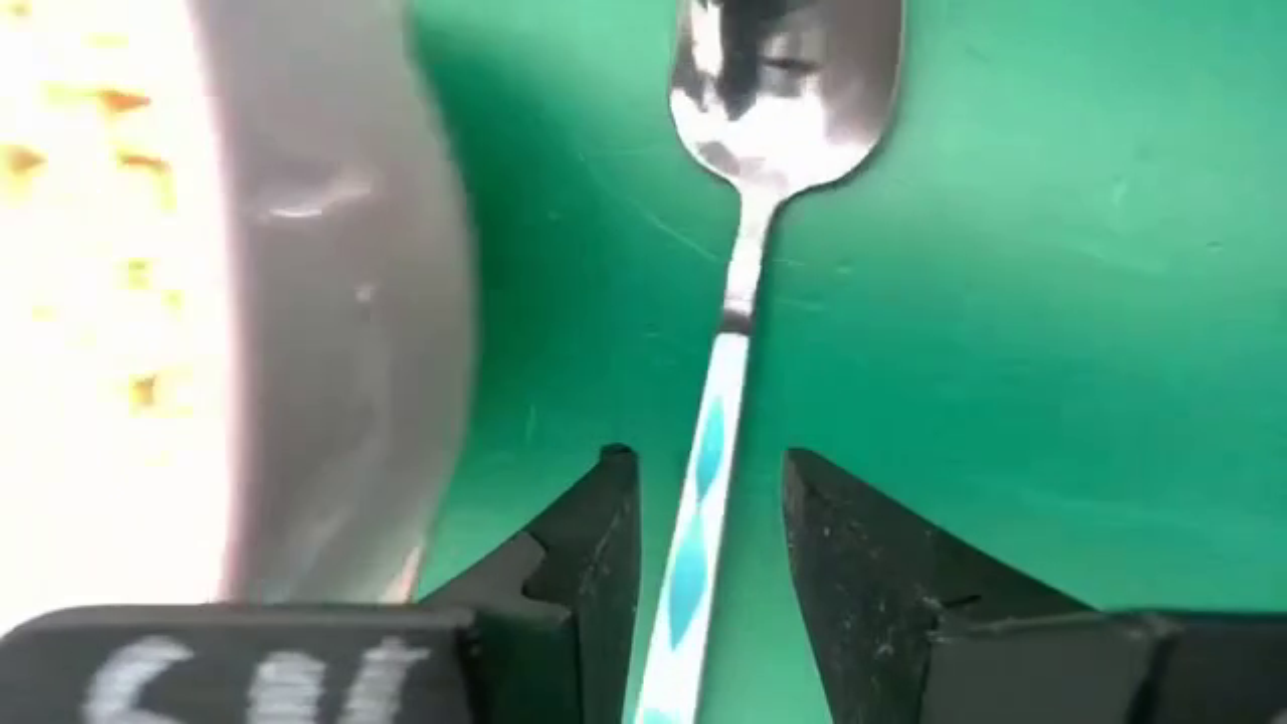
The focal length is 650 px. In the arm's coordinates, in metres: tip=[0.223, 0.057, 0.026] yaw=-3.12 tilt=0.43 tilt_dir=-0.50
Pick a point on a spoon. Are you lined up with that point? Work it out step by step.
Spoon: pixel (785, 79)
Where the gripper would land: (763, 427)
Offset right in the picture ≈ 0.004 m
Offset up in the picture ≈ 0.072 m
Picture right, in the arm's axes = (cos(yaw), sin(yaw)) = (cos(-3.12), sin(-3.12)) = (-1.000, -0.022)
Picture up, in the arm's axes = (-sin(yaw), cos(yaw)) = (0.022, -1.000)
Move = offset right × picture right + offset up × picture up = 0.004 × (-1.000, -0.022) + 0.072 × (0.022, -1.000) = (-0.002, -0.072) m
New position = tip + move = (0.223, 0.057) + (-0.002, -0.072) = (0.221, -0.015) m
Length of the move = √((-0.002)² + (-0.072)²) = 0.072 m
Lined up (within 0.02 m)? 0.072 ≥ 0.02, so no
